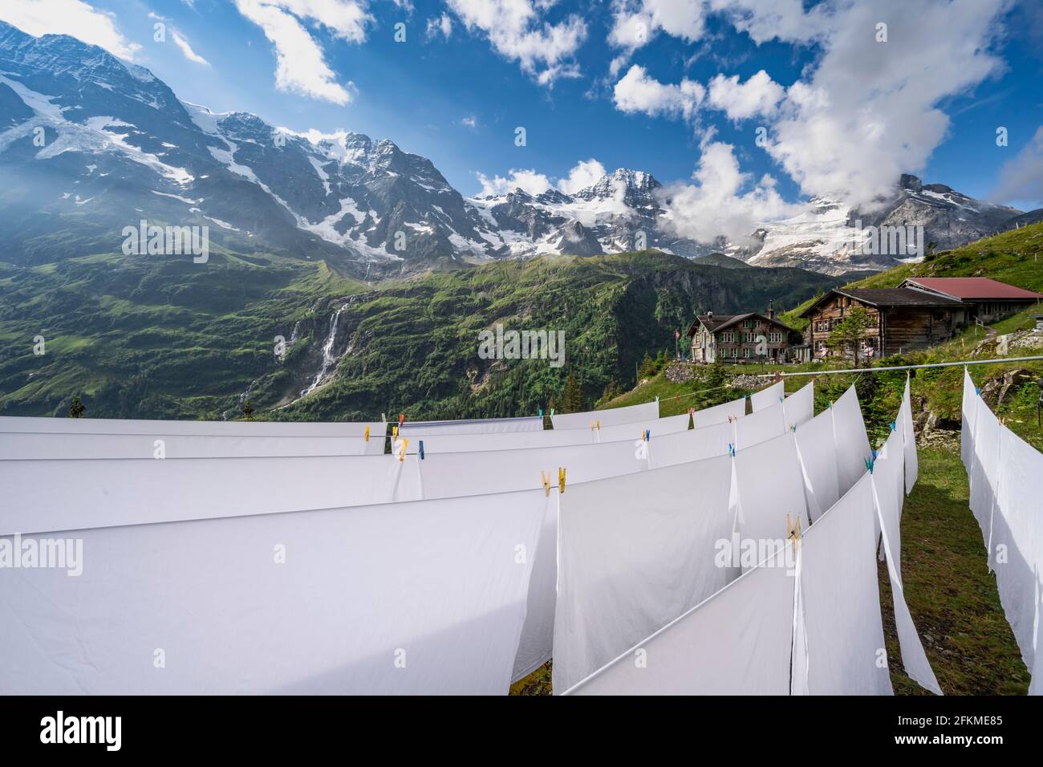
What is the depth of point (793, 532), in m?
2.63
